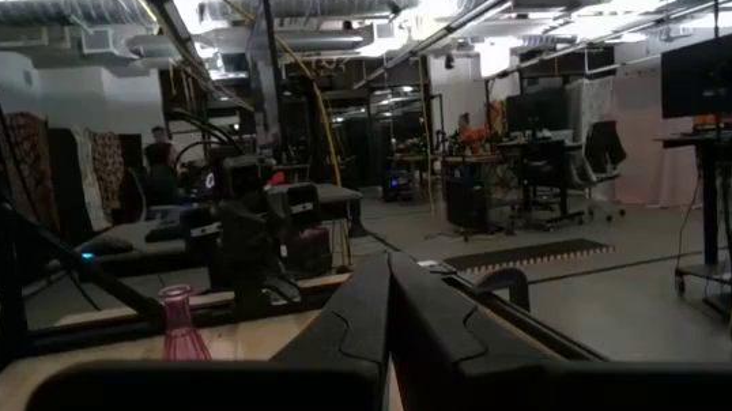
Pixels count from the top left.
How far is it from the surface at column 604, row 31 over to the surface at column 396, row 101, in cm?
268.2 centimeters
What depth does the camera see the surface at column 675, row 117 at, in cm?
275.7 centimeters
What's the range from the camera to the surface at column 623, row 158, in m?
4.850 meters
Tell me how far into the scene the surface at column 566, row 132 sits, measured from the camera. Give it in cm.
465.2 centimeters
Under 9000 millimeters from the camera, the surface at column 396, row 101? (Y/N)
Y
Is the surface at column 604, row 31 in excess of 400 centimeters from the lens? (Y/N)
Y
